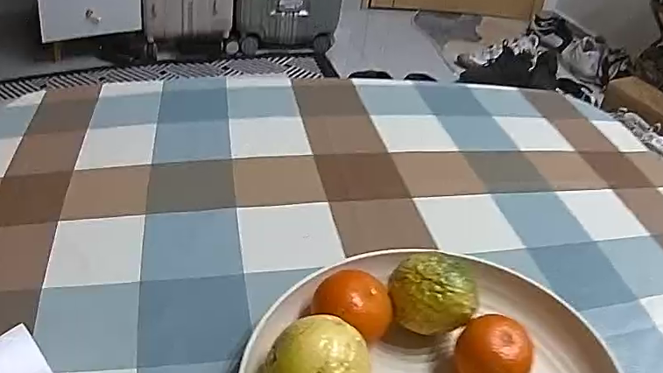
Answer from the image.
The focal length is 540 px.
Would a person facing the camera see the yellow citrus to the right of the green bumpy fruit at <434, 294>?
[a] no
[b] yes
b
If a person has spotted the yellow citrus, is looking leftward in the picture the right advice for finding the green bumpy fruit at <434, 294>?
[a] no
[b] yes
a
